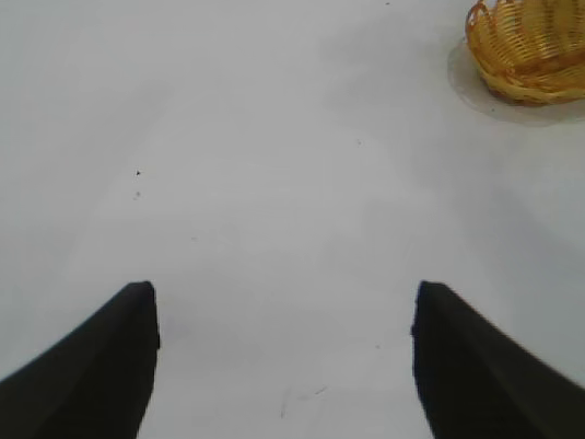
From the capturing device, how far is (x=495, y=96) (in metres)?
0.478

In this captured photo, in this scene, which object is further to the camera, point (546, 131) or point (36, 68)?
point (36, 68)

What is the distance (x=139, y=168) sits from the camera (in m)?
0.450

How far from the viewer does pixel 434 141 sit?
45.3 cm

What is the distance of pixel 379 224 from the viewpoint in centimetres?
41.2

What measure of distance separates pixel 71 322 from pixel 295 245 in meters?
0.160

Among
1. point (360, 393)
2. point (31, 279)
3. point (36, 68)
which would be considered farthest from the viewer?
point (36, 68)

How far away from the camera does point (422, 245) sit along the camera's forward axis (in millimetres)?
402

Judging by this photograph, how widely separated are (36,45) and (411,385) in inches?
17.88

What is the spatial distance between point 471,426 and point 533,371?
14 mm

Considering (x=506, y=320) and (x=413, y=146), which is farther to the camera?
(x=413, y=146)

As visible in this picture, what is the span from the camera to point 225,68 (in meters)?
0.510

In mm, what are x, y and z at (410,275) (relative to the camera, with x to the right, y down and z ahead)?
(81, 38, 390)

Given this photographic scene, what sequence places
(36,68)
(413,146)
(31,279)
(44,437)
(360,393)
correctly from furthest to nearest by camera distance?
(36,68), (413,146), (31,279), (360,393), (44,437)

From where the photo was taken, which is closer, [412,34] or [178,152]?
[178,152]

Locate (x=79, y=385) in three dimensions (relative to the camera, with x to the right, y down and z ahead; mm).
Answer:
(-31, 24, 82)

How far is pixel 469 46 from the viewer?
0.464 metres

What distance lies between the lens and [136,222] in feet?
1.384

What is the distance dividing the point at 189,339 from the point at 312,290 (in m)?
0.087

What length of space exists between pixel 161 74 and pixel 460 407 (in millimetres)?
465

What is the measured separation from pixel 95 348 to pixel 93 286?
1.058ft

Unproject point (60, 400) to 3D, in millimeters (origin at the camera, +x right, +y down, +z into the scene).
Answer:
(-31, 24, 77)

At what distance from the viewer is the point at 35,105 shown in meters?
0.490
